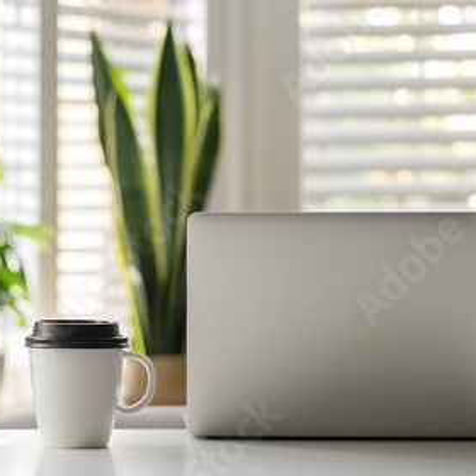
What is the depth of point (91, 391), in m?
1.479
